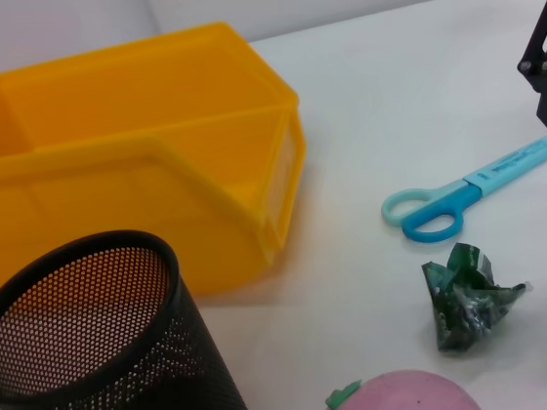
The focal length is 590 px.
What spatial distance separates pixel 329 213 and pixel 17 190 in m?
0.189

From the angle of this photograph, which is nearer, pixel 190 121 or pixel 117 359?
pixel 117 359

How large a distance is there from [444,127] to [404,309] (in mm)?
178

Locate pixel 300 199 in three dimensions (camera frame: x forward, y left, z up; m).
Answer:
(0.413, -0.019, 0.004)

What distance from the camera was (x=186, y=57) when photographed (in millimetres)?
390

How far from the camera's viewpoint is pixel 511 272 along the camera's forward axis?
1.008ft

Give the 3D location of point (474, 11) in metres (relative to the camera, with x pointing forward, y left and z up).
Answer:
(0.583, -0.191, 0.185)

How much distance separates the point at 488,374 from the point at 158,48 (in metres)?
0.276

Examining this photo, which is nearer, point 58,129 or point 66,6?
point 58,129

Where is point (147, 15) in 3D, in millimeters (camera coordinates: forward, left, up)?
(708, 148, 224)

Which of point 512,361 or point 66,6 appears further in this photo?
point 66,6

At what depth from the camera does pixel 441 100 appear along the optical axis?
467 mm

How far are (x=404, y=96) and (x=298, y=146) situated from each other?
0.136 metres

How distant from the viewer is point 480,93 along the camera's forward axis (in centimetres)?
45.9

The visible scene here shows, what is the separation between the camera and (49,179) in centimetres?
30.7

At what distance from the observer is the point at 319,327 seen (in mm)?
313

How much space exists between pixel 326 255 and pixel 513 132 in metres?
0.158

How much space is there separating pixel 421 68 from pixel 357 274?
25.3 centimetres

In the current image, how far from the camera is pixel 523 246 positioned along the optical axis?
319 mm

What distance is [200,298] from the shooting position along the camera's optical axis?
0.359m

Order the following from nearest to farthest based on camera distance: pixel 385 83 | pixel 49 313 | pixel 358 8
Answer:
pixel 49 313, pixel 385 83, pixel 358 8

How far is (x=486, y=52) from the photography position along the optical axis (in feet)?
1.669

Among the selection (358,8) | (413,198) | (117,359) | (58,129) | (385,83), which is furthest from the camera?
(358,8)
